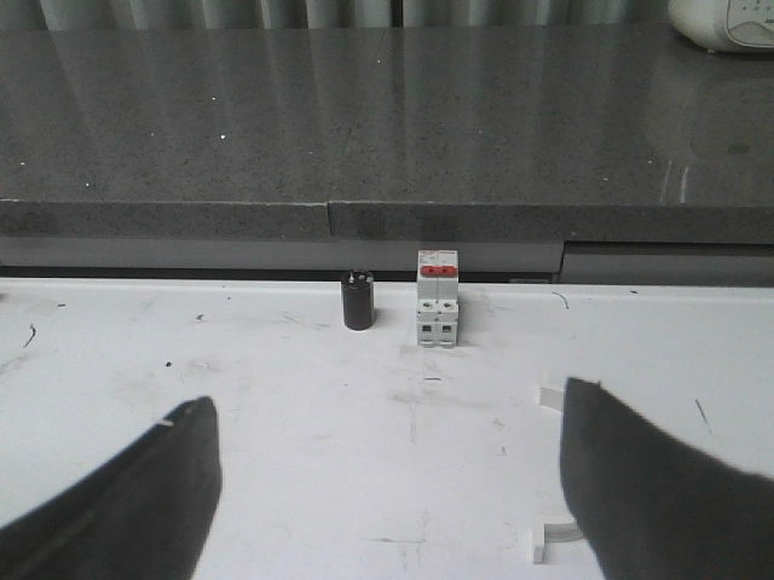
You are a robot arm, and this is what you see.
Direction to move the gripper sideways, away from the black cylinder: right.
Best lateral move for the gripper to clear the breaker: left.
